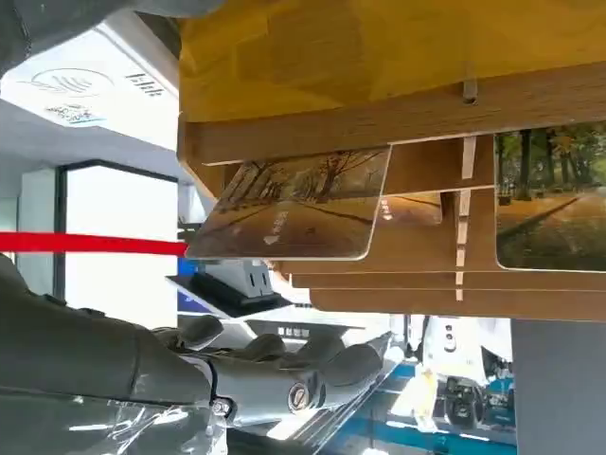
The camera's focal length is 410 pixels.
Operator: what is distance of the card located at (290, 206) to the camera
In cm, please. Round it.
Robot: 12 cm
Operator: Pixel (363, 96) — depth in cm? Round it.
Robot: 14 cm
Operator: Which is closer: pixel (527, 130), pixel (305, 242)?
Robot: Pixel (305, 242)
